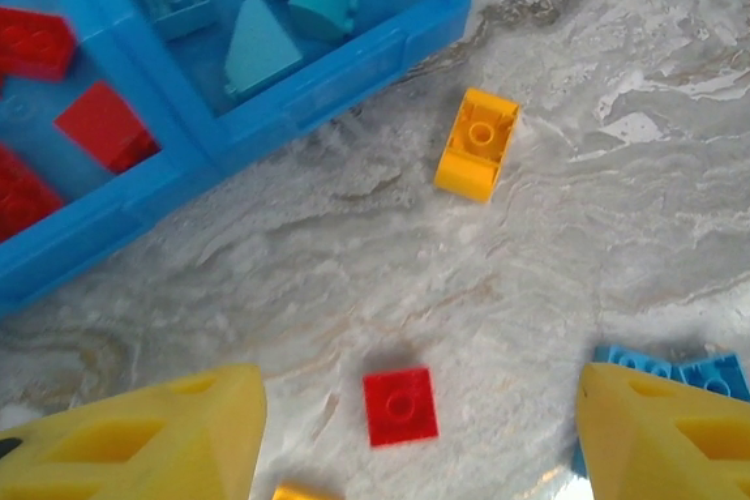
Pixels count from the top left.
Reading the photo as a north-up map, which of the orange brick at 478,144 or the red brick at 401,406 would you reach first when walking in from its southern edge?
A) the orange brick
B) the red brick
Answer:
B)
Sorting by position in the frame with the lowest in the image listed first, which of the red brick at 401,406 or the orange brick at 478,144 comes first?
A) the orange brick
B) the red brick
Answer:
B)
